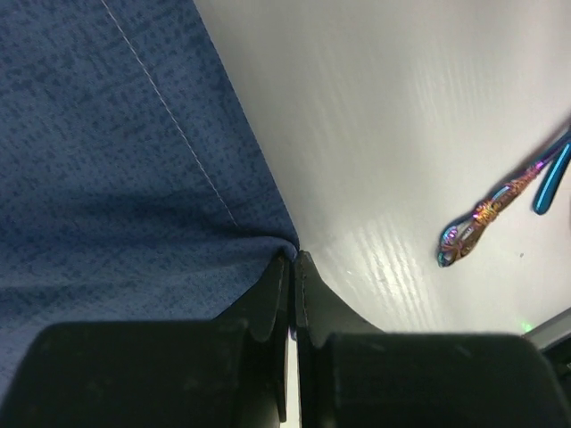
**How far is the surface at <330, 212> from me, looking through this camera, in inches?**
About 5.7 in

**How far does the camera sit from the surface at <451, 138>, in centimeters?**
About 14.5 cm

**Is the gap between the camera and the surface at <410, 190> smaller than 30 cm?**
Yes

